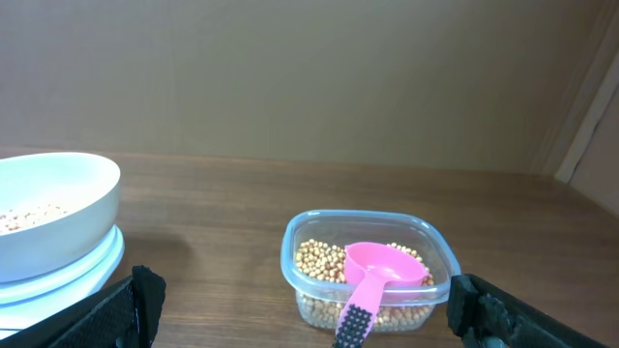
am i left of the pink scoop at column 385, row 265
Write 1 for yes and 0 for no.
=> 1
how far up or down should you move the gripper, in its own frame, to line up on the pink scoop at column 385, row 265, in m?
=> 0.134 metres down
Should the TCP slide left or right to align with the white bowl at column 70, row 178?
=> Left
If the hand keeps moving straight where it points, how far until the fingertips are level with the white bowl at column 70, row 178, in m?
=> 0.262 metres
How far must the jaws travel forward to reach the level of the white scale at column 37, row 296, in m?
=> 0.133 metres
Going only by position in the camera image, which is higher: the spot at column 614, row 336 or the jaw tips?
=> The jaw tips
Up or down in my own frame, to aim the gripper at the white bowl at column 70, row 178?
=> Down
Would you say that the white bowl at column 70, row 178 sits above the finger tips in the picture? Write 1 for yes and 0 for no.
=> 1
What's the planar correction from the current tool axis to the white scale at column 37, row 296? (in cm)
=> 24.0 centimetres to the left, then 14.3 centimetres down
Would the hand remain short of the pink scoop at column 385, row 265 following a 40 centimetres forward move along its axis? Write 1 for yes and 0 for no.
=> 0
